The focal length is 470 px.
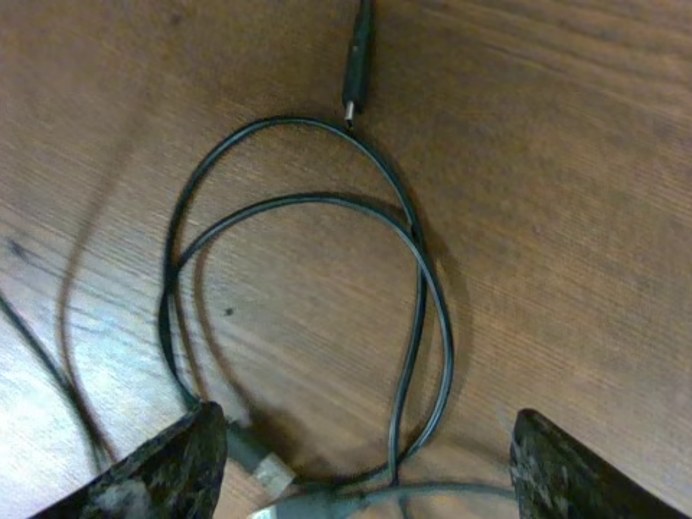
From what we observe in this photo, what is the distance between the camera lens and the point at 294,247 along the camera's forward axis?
181 millimetres

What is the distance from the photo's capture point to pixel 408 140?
0.168 m

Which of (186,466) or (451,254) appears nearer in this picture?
(186,466)

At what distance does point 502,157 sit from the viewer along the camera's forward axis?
6.18 inches

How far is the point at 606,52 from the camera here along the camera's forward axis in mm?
148

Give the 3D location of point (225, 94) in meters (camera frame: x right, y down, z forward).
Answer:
(-0.049, -0.067, 0.192)

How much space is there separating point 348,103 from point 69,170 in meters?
0.135

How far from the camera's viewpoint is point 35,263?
222 mm

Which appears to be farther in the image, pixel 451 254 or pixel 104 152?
pixel 104 152

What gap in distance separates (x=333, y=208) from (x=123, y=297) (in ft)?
0.334

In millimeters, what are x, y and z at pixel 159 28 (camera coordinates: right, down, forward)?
(-80, -100, 205)

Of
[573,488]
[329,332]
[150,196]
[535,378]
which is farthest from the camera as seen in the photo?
[150,196]

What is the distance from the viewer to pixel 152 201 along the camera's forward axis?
202mm

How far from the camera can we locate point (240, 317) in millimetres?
187

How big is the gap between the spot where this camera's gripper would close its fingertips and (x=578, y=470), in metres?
0.041

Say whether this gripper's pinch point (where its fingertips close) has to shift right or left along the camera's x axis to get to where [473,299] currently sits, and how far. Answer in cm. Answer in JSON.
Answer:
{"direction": "right", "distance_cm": 3.9}

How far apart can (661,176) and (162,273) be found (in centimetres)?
18.8

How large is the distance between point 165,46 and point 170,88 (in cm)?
1.9

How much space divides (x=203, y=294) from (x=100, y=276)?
0.175 ft

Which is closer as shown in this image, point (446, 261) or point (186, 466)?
point (186, 466)

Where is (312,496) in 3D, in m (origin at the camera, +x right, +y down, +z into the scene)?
(-0.012, 0.087, 0.173)

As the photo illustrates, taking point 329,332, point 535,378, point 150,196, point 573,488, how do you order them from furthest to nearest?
point 150,196 → point 329,332 → point 535,378 → point 573,488

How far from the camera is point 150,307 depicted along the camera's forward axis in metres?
0.201

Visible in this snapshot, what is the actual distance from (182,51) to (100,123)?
1.97 inches

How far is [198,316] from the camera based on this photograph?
193 mm

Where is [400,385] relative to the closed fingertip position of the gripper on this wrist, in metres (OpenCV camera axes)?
(0.014, 0.010, 0.069)

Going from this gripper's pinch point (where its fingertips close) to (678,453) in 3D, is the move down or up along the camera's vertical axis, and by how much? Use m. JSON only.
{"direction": "down", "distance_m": 0.025}
